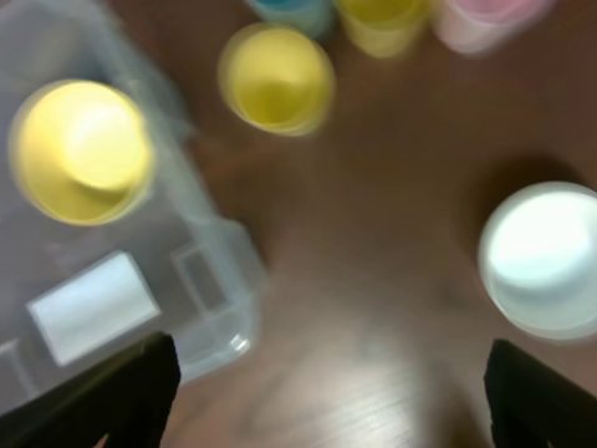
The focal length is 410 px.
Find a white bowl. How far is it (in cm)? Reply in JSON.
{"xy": [560, 254], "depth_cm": 36.4}
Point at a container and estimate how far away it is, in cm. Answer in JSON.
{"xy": [54, 290], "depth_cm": 40.7}
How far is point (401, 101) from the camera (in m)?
0.371
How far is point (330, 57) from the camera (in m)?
0.374
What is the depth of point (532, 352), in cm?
37.1
